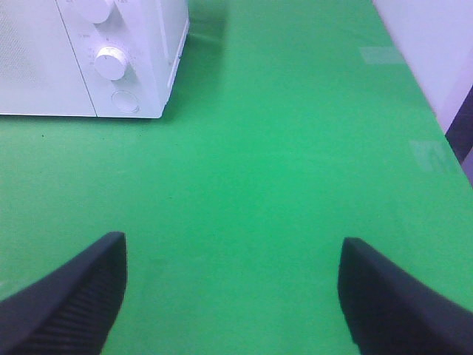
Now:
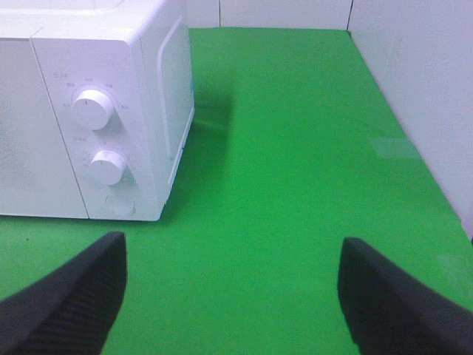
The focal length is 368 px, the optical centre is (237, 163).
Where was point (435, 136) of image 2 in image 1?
[420, 41]
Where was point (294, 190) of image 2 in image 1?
[285, 93]
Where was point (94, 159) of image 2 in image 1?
[98, 55]
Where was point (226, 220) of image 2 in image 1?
[223, 119]
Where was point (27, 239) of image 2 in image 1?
[41, 136]
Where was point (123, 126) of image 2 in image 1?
[123, 20]
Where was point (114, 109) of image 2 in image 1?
[114, 3]
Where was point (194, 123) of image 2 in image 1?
[190, 35]
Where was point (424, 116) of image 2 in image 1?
[412, 22]
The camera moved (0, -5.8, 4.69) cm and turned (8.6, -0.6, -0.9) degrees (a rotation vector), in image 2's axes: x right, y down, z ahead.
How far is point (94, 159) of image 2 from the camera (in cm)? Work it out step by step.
In image 1: (98, 55)
Lens distortion: small
Corrected for the turn = (98, 55) rotated by (-8.6, 0.6, 0.9) degrees = (108, 111)
Disparity in y = 111 - 159 = -48 px
Pixels from centre = 111 - 163 = -52 px
Depth = (focal length × move down - pixels from centre × move ahead) / disparity = (368 × (-5.8) - (-52) × 4.69) / (-48) = (-2134.4 - (-243.88)) / (-48) = -1890.52 / (-48) = 39.4 cm
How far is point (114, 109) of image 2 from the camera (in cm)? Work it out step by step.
In image 1: (114, 3)
Lens distortion: small
Corrected for the turn = (114, 3) rotated by (-8.6, 0.6, 0.9) degrees = (126, 64)
Disparity in y = 64 - 109 = -45 px
Pixels from centre = 64 - 163 = -99 px
Depth = (focal length × move down - pixels from centre × move ahead) / disparity = (368 × (-5.8) - (-99) × 4.69) / (-45) = (-2134.4 - (-464.31)) / (-45) = -1670.09 / (-45) = 37.1 cm
